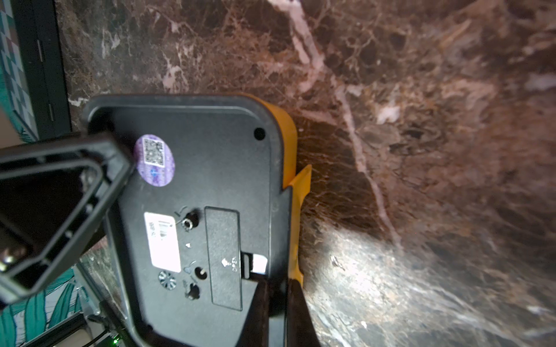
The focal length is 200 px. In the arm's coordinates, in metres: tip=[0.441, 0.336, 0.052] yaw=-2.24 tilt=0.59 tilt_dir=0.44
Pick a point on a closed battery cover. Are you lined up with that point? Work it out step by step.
Closed battery cover: at (223, 258)
Where the gripper would land: (305, 251)
Gap right in the image ≈ -0.028 m
Gap up in the image ≈ 0.010 m (measured parallel to the ground, though from here the point appears below the landing spot)
Image right, in the arm's axes = (cos(yaw), sin(yaw)) = (cos(-2.24), sin(-2.24)) = (-0.620, -0.784)
Image up, in the arm's axes = (-sin(yaw), cos(yaw)) = (0.784, -0.620)
Move = gap right * image right + gap up * image up = -0.028 * (-0.620, -0.784) + 0.010 * (0.784, -0.620) = (0.025, 0.016) m
New position = tip + move = (0.441, 0.336) + (0.025, 0.016) = (0.466, 0.352) m
Length of the move = sqrt(0.025^2 + 0.016^2) = 0.030 m
Lined up (within 0.02 m)? 0.030 >= 0.02, so no
